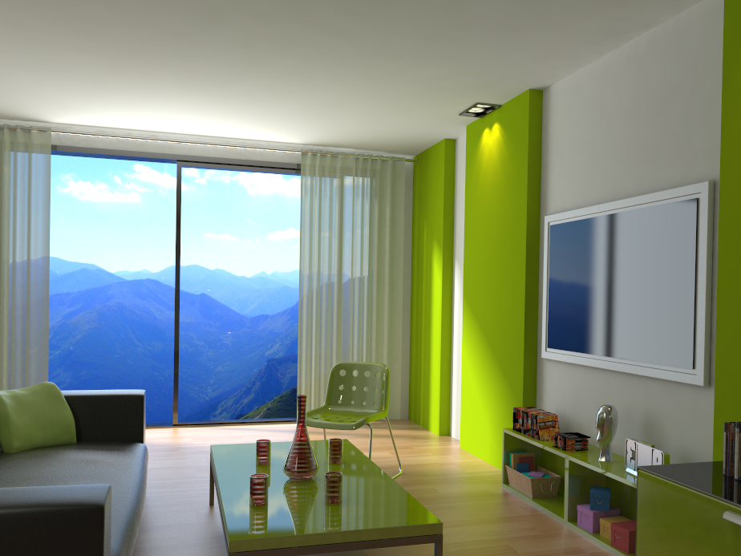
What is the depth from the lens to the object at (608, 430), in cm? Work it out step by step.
Edge pixels: (608, 405), (603, 462)
Physical size across the view ~ 30.1 cm
Apparent size = sqrt((608 - 603)**2 + (462 - 405)**2) = 57 px
Focal length ~ 710 px
Distance from the camera = focal length * physical size / apparent size = 710 * 30.1 / 57 = 374.9 cm
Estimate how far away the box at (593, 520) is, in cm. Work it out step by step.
Edge pixels: (577, 514), (619, 514)
Physical size across the view ~ 22.1 cm
Apparent size = 619 - 577 = 42 px
Distance from the camera = focal length * physical size / apparent size = 710 * 22.1 / 42 = 373.6 cm
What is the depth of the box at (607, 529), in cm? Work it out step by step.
Edge pixels: (623, 516), (601, 539)
Physical size across the view ~ 16.5 cm
Apparent size = sqrt((623 - 601)**2 + (539 - 516)**2) = 32 px
Distance from the camera = focal length * physical size / apparent size = 710 * 16.5 / 32 = 366.1 cm
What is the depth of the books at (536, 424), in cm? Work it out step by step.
Edge pixels: (513, 417), (559, 429)
Physical size across the view ~ 29.8 cm
Apparent size = sqrt((559 - 513)**2 + (429 - 417)**2) = 48 px
Distance from the camera = focal length * physical size / apparent size = 710 * 29.8 / 48 = 440.8 cm
